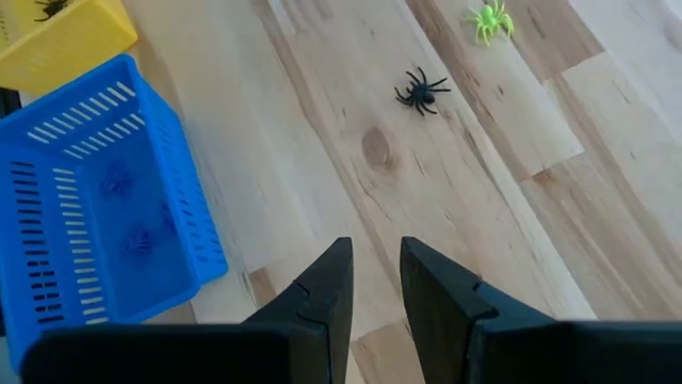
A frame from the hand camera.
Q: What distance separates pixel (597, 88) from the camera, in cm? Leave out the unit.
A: 20.9
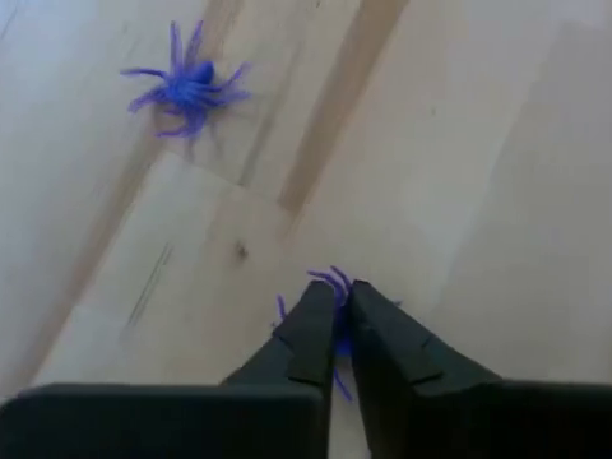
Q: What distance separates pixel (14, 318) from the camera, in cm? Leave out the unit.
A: 9.3
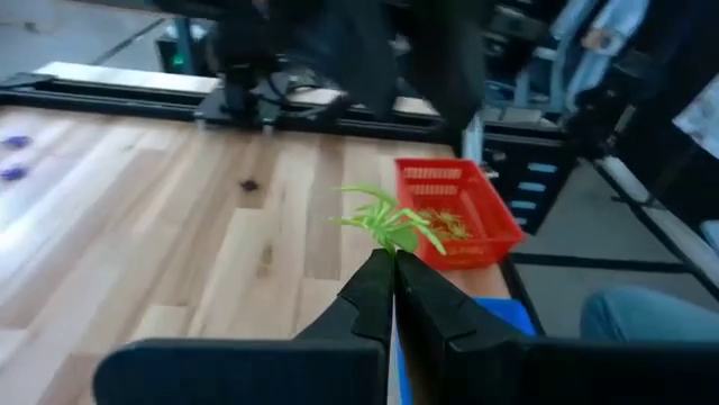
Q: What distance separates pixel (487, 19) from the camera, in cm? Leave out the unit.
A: 17.2
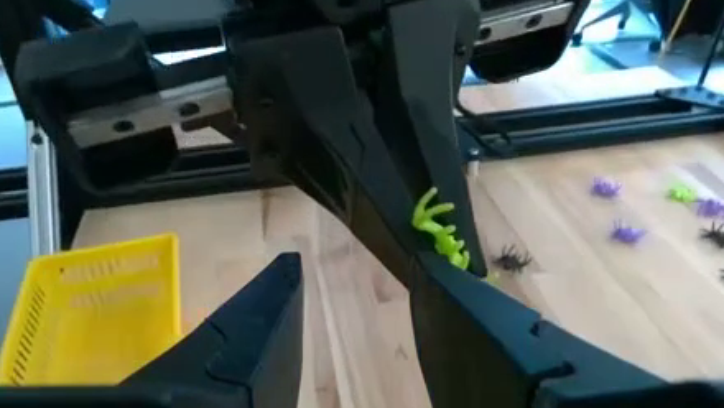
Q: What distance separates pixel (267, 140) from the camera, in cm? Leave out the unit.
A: 16.3
